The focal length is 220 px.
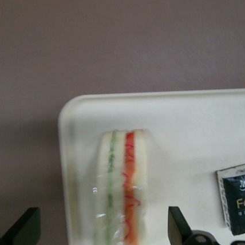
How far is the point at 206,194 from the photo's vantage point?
274 mm

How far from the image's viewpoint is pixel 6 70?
0.270 metres

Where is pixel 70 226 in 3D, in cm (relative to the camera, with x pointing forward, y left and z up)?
(28.1, 6.5, -13.1)

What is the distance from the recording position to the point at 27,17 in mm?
265

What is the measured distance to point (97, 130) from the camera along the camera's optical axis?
0.271 metres

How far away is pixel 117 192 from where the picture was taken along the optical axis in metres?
0.215

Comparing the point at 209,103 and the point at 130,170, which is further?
the point at 209,103

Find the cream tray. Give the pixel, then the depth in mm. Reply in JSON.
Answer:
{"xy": [190, 119], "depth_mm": 268}

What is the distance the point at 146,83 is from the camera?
0.267m

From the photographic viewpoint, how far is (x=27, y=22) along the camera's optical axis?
0.869 feet

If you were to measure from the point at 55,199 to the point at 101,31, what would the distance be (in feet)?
0.697

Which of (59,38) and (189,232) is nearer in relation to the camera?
(189,232)

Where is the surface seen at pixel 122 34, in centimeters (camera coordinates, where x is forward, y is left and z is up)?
(26.3, -0.1, 10.4)

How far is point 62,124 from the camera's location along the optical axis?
0.894 ft

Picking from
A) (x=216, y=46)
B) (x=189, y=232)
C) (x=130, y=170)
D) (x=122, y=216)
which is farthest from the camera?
(x=216, y=46)

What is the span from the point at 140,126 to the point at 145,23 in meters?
0.123

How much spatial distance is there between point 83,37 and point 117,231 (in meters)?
0.212

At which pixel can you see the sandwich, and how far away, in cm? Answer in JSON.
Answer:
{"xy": [123, 193], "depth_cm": 21.4}

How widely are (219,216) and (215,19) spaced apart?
0.245 meters
